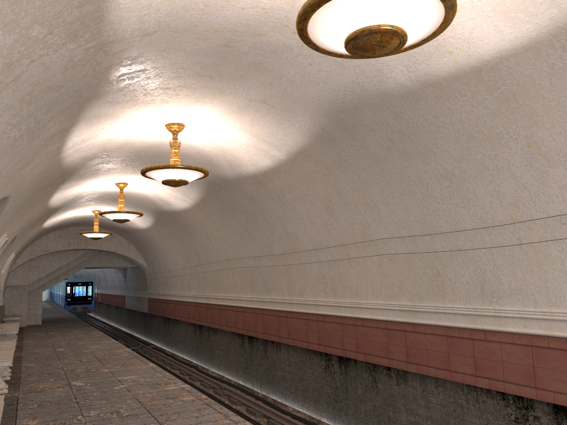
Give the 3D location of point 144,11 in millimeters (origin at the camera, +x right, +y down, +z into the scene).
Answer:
(-1065, -1539, 3754)

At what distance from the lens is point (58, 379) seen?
28.3ft

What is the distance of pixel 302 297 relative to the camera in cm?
960

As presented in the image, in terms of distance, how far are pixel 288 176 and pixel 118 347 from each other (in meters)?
7.52

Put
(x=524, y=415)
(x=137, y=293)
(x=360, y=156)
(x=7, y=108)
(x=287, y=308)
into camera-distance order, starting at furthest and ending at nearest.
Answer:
(x=137, y=293) → (x=287, y=308) → (x=360, y=156) → (x=524, y=415) → (x=7, y=108)

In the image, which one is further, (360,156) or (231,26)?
(360,156)

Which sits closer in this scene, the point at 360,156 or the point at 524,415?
the point at 524,415

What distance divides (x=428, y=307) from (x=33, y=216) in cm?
918

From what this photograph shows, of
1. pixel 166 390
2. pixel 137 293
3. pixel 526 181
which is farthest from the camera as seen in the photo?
pixel 137 293

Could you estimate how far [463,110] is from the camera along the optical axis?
4988 millimetres

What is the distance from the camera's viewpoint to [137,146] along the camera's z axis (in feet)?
27.9

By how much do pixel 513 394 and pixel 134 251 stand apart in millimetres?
17838

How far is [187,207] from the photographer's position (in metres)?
12.5

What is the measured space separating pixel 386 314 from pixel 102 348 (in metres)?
8.41

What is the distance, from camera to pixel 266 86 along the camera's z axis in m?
5.96

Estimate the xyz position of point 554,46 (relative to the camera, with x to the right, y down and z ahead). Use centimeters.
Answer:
(218, -134, 396)

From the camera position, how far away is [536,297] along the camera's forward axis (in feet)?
17.0

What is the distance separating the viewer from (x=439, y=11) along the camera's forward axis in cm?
299

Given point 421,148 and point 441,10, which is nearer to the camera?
point 441,10

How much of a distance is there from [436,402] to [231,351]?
7516 mm

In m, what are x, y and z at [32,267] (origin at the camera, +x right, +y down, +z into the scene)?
(-10.16, 2.21, 19.92)

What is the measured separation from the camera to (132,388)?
7.70 meters

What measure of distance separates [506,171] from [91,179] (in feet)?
27.7
